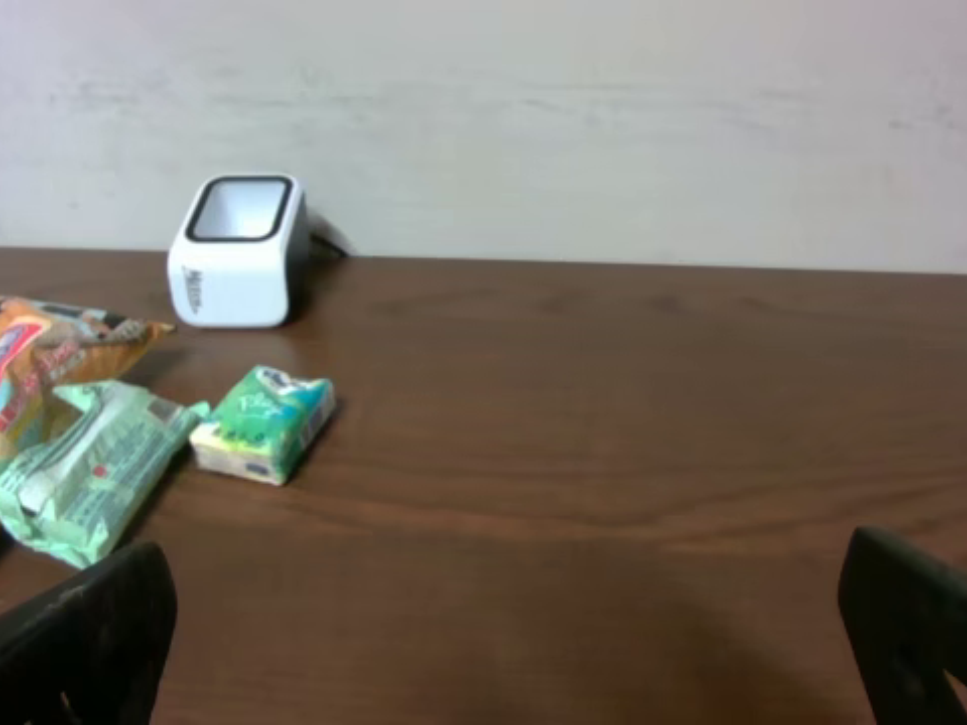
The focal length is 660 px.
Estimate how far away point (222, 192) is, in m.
0.522
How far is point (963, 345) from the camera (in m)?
0.472
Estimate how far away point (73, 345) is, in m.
0.379
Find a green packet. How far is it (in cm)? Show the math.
Position in the image: (65, 492)
Edges: (18, 540), (126, 385)
Apparent size = √((126 − 18)² + (540 − 385)²) = 189 px
Real size ≈ 9.3 cm
Distance from the camera = focal length × real size ÷ apparent size = 660 × 9.3 ÷ 189 = 32.5 cm
